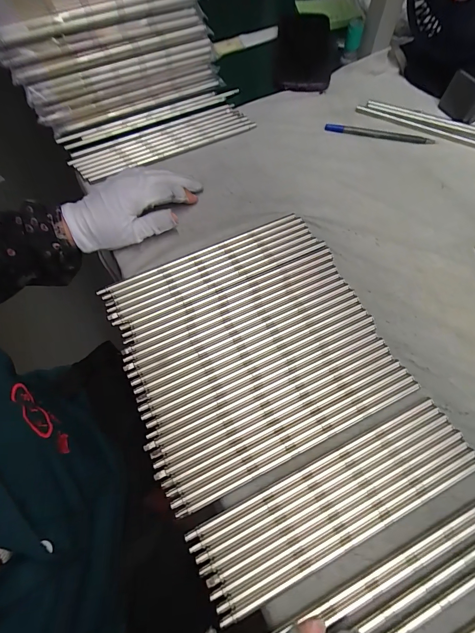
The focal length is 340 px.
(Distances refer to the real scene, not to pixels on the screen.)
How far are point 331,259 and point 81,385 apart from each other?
12.87 inches

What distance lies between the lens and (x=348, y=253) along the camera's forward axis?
0.36 metres

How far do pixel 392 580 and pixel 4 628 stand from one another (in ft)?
0.79

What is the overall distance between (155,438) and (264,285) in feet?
0.57

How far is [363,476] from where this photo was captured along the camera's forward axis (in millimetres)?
265

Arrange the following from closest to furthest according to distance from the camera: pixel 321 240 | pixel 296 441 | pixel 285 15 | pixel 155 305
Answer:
pixel 296 441 < pixel 155 305 < pixel 321 240 < pixel 285 15

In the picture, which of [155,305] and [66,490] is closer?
[66,490]

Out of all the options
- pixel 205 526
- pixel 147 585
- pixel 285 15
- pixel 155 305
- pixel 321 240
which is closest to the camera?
pixel 205 526

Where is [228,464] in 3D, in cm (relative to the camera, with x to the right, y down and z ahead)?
(-0.7, 11.8, 26.9)

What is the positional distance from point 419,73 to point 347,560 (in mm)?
624

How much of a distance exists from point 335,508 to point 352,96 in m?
0.51

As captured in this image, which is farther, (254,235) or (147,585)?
(147,585)

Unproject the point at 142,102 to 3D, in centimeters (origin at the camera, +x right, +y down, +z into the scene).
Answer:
(-13.1, -29.6, 47.0)

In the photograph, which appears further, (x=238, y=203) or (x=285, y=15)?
(x=285, y=15)

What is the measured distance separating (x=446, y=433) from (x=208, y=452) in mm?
197

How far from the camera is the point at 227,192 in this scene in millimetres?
408

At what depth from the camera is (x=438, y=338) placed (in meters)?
0.32

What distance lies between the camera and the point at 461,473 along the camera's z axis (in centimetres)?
26.7

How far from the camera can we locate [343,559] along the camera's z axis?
0.25 metres

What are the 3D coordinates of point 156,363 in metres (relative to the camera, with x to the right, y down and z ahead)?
(-0.073, 0.042, 0.306)

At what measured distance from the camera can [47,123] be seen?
43.5 centimetres

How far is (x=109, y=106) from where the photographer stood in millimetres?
452

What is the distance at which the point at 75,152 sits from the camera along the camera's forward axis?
1.441 ft
